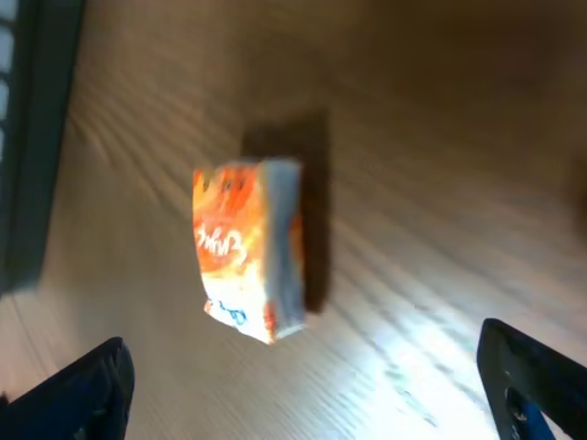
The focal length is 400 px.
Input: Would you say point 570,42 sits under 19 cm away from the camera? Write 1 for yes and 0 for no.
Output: 1
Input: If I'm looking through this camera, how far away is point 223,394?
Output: 22.6 cm
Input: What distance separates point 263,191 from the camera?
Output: 15.0 cm
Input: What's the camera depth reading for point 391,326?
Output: 15.6 cm
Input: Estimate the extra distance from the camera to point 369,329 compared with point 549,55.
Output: 4.6 cm
